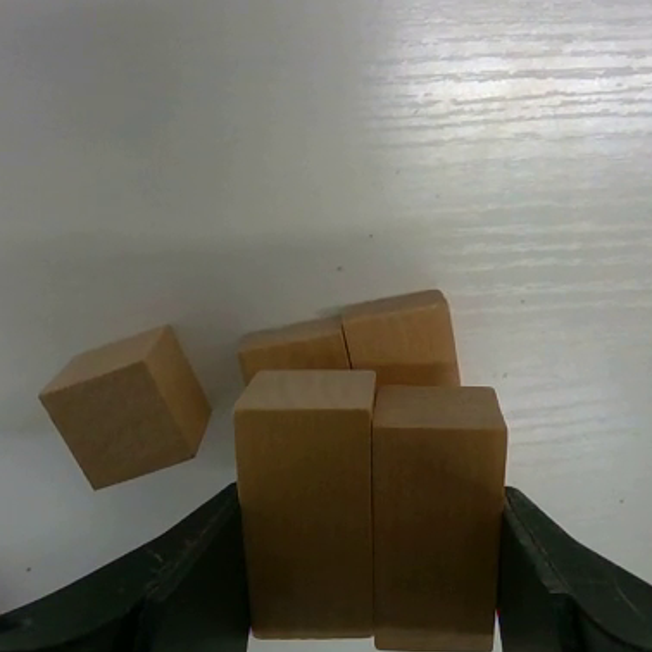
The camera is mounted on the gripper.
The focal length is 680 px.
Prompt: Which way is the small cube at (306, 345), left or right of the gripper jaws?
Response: Left.

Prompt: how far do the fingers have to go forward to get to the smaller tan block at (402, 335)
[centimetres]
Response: 3.2 centimetres.

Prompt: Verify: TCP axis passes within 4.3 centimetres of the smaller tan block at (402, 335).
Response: Yes.

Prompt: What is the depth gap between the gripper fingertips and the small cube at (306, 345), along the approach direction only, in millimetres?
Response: 29 millimetres.

